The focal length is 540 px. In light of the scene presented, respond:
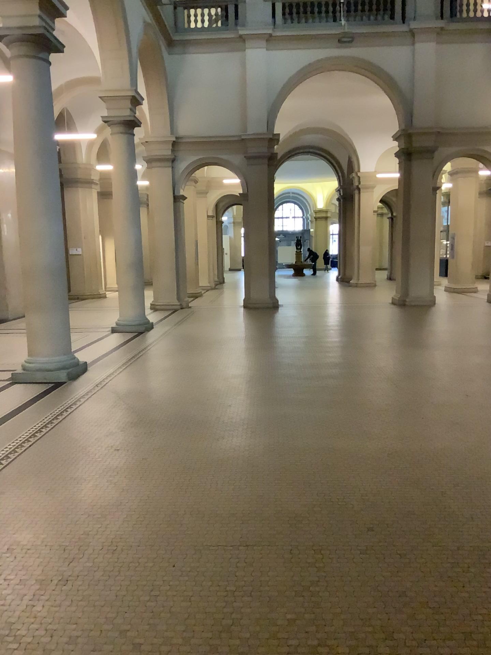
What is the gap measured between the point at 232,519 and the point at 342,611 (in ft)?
3.19

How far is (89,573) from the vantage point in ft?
8.79

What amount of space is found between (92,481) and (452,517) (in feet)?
7.71

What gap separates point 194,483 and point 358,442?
146 cm

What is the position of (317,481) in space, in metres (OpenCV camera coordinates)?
(0.50, 1.09, 3.70)

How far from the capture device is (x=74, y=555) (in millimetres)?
2842

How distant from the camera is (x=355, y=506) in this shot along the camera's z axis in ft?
10.8

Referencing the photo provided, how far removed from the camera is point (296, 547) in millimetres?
2863

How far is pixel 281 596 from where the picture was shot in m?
2.46

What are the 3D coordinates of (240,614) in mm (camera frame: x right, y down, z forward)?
(-18, 1273, 2354)

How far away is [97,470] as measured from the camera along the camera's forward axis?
3.95 meters

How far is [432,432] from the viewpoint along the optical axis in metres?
4.59

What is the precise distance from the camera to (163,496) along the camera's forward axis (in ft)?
11.5

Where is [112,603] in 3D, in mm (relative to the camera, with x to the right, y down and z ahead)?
(-595, 1277, 2447)

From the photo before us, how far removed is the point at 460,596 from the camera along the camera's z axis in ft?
8.02
